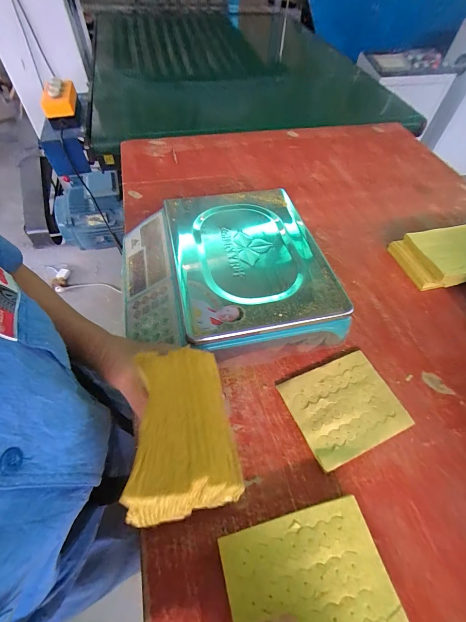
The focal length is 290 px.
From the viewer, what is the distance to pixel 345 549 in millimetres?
310

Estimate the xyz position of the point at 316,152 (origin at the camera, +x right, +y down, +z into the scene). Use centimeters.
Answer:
(24.5, -46.4, 86.5)

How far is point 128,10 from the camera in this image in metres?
1.78

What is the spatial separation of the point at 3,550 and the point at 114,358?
0.17m

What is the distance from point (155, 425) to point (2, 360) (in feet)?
0.38

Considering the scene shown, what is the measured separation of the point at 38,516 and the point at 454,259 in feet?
2.25

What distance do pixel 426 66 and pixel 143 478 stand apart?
2.91 m

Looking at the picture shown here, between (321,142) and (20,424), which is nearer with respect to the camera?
(20,424)

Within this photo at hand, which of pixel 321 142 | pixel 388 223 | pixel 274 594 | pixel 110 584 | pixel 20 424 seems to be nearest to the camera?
pixel 20 424

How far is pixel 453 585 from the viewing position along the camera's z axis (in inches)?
12.69

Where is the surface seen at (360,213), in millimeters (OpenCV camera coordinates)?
(300, -229, 695)

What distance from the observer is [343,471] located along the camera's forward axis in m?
0.38

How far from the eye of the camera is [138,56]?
1956 mm

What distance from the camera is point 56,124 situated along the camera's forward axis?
780 millimetres

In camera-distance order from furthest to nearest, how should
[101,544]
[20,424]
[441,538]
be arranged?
1. [101,544]
2. [441,538]
3. [20,424]

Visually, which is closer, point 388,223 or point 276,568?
point 276,568

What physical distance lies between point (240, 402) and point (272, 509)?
0.13 m

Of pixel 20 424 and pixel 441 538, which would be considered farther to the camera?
pixel 441 538

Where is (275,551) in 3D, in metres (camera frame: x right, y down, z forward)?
(0.044, 0.251, 0.308)

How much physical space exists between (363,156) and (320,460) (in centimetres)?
84.1

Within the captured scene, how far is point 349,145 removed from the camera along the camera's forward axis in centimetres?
89.8

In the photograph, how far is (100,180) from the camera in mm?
1284

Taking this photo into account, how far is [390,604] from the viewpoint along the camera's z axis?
0.29m
